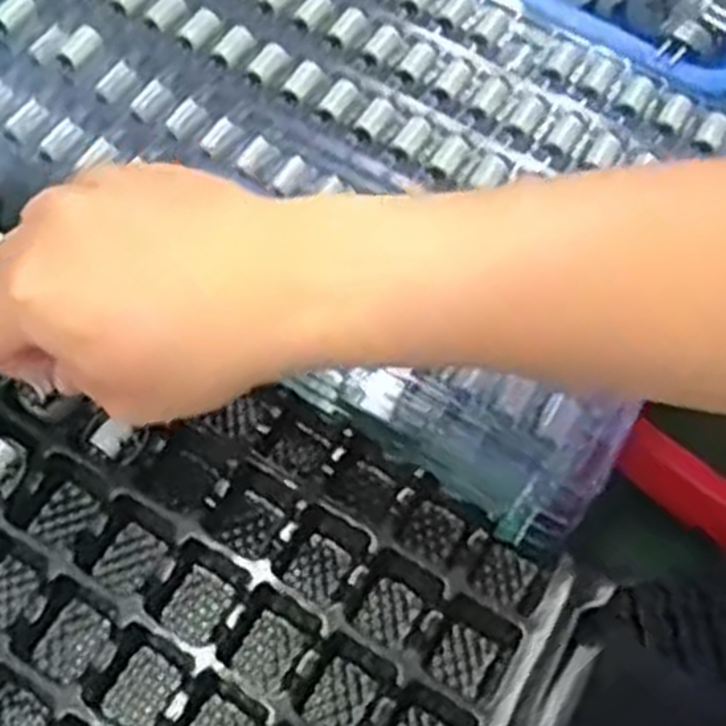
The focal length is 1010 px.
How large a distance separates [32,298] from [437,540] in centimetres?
20.0

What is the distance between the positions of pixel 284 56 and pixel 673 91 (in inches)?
7.59

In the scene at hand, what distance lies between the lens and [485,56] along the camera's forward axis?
507 millimetres

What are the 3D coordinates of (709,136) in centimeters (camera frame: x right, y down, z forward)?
(16.6, -11.0, 49.7)

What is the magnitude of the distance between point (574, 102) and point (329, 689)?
0.290 m

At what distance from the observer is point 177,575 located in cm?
38.9

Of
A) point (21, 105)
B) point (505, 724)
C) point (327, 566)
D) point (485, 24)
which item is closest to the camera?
point (505, 724)

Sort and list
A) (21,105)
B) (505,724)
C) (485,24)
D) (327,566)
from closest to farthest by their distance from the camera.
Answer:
(505,724), (327,566), (21,105), (485,24)

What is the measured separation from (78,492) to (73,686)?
0.283 ft

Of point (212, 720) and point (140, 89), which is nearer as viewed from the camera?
point (212, 720)

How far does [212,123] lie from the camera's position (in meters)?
0.469

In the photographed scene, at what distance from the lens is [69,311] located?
0.320 metres

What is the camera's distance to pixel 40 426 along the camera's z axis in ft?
1.323

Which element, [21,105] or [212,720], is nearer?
[212,720]

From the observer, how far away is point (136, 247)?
0.319 metres

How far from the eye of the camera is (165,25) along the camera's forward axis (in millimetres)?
482

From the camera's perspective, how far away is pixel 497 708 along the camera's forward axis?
1.220ft

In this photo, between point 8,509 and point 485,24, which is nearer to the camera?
point 8,509

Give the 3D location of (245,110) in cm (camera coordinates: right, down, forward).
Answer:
(-5.6, -12.0, 47.2)

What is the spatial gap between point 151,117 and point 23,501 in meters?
0.190

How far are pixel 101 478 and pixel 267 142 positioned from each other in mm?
174

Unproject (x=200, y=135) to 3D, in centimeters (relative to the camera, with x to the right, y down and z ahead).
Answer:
(-7.7, -10.7, 46.5)

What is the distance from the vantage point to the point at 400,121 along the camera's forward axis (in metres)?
0.476
